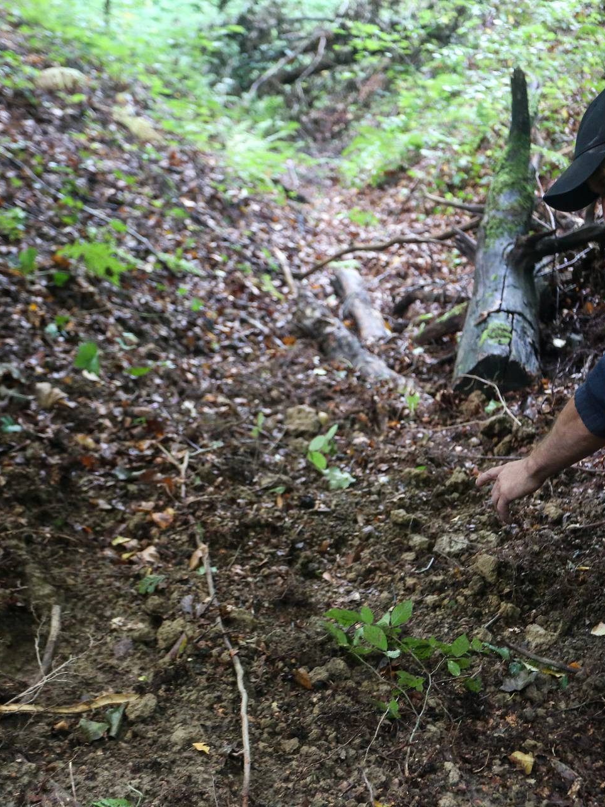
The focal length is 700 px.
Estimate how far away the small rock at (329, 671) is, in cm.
251.6
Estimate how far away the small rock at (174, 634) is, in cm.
272.3
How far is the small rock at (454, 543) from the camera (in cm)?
318.0
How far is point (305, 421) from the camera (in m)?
4.527
